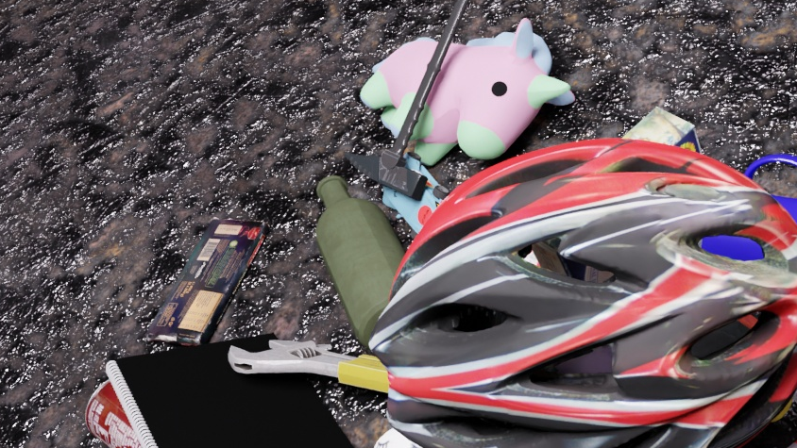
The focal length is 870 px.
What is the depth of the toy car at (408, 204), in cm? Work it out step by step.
Endpoints: (430, 173), (397, 217)
Real size ≈ 5.3 cm
Apparent size = sqrt((430 - 397)^2 + (217 - 173)^2) = 55 px
Depth = focal length * real size / apparent size = 870 * 5.3 / 55 = 83.8 cm
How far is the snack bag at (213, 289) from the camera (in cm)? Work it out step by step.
Endpoints: (245, 220), (174, 343)
Real size ≈ 14.5 cm
Apparent size = sqrt((245 - 174)^2 + (343 - 220)^2) = 142 px
Depth = focal length * real size / apparent size = 870 * 14.5 / 142 = 88.8 cm
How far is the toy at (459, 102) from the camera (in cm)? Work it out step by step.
Endpoints: (385, 127), (529, 20)
Real size ≈ 18.2 cm
Apparent size = sqrt((529 - 385)^2 + (127 - 20)^2) = 179 px
Depth = focal length * real size / apparent size = 870 * 18.2 / 179 = 88.5 cm
